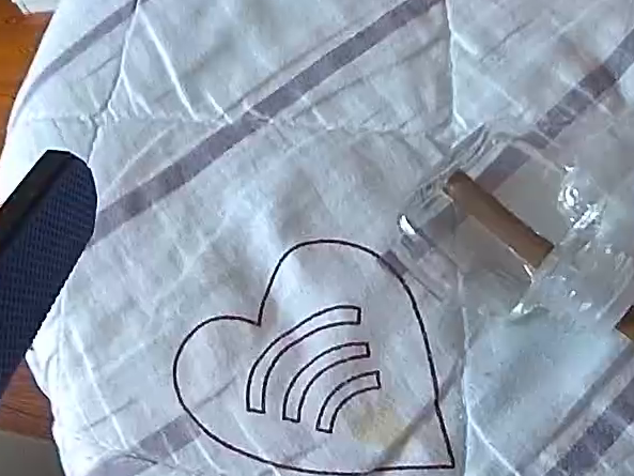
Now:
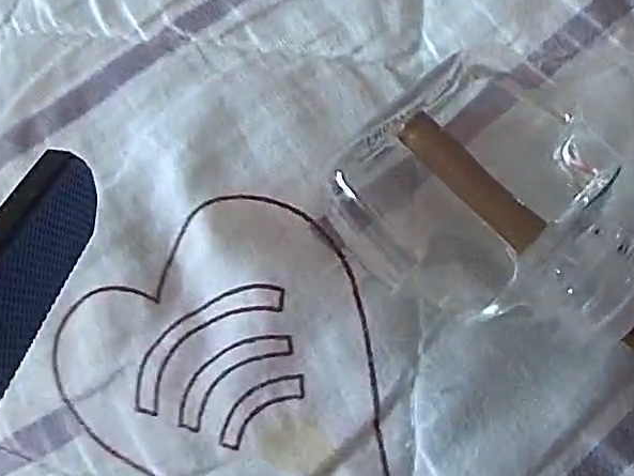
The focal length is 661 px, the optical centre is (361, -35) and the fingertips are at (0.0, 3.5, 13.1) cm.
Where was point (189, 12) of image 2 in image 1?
[265, 99]
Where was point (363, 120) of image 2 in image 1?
[413, 178]
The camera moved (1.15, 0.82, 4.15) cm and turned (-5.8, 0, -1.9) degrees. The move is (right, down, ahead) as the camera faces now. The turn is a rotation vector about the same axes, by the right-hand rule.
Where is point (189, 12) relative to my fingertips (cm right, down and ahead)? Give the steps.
In image 1: (265, 99)
Lens distortion: small
Corrected for the turn = (265, 99) rotated by (5.8, 0, 1.9) degrees = (263, 27)
Parallax in x = 263 - 189 = 74 px
Pixels from centre = 263 - 361 = -98 px
Depth = (focal length * move right - pixels from centre * move ahead) / parallax = (661 * 1.15 - (-98) * 4.15) / 74 = (760.15 - (-406.7)) / 74 = 1166.85 / 74 = 15.8 cm
Right of the camera = (x - centre x) * depth / focal length = (189 - 361) * 15.8 / 661 = -4.1 cm
Down from the camera = (y - centre y) * depth / focal length = (12 - (-35)) * 15.8 / 661 = 1.1 cm
Offset = (right, down, depth) - fingertips = (-4.1, 1.1, 15.8) - (0.0, 3.5, 13.1) = (-4.1, -2.4, 2.7) cm
Is that point where the fingertips would close? no
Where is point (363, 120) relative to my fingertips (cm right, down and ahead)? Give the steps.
In image 1: (413, 178)
Lens distortion: small
Corrected for the turn = (413, 178) rotated by (5.8, 0, 1.9) degrees = (406, 108)
Parallax in x = 406 - 363 = 43 px
Pixels from centre = 406 - 361 = 45 px
Depth = (focal length * move right - pixels from centre * move ahead) / parallax = (661 * 1.15 - 45 * 4.15) / 43 = (760.15 - 186.75) / 43 = 573.4 / 43 = 13.3 cm
Right of the camera = (x - centre x) * depth / focal length = (363 - 361) * 13.3 / 661 = 0.0 cm
Down from the camera = (y - centre y) * depth / focal length = (120 - (-35)) * 13.3 / 661 = 3.1 cm
Offset = (right, down, depth) - fingertips = (0.0, 3.1, 13.3) - (0.0, 3.5, 13.1) = (0.0, -0.4, 0.2) cm
Is that point where the fingertips would close? yes
